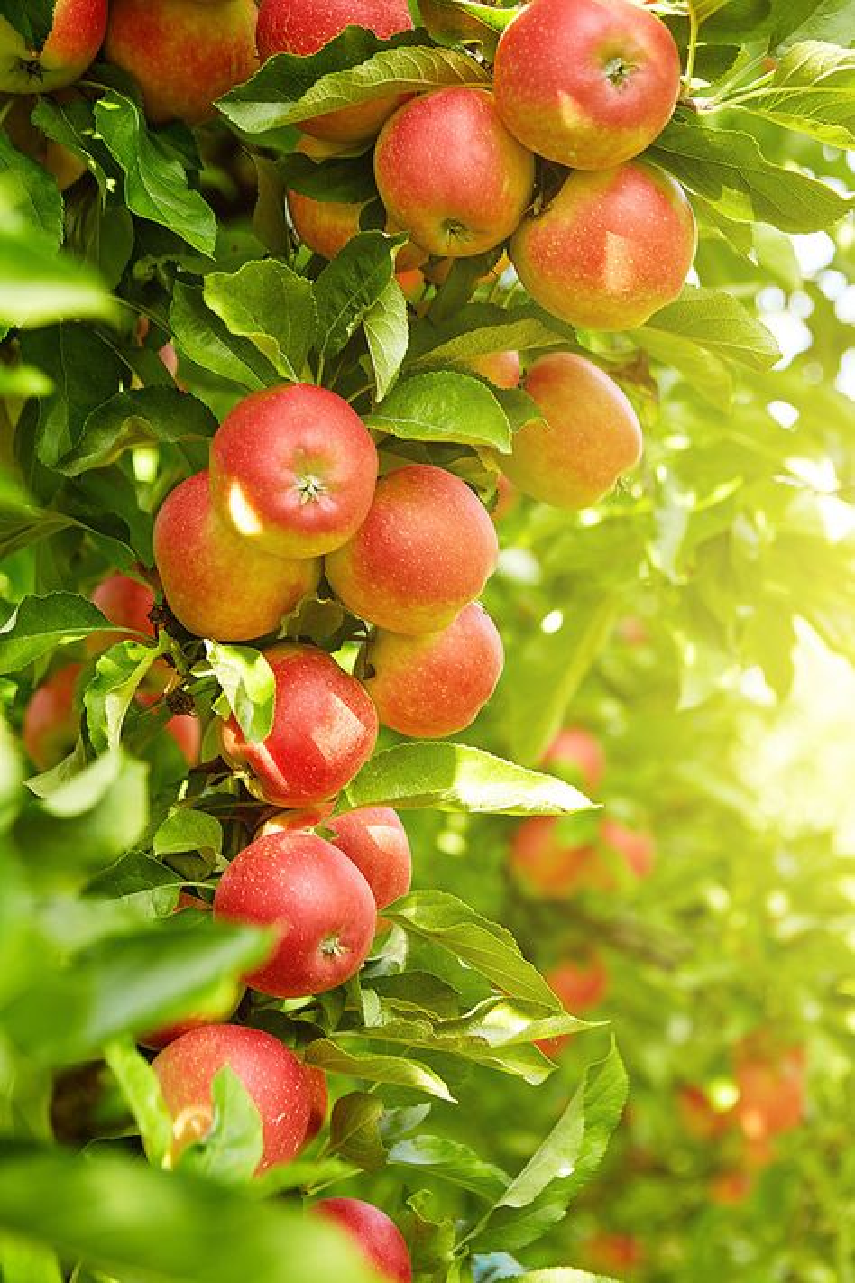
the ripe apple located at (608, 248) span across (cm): 7.2
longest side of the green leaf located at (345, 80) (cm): 10.1
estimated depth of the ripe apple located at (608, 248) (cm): 87.5
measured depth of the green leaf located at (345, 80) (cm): 86.5
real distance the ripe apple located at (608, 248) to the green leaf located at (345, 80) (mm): 121
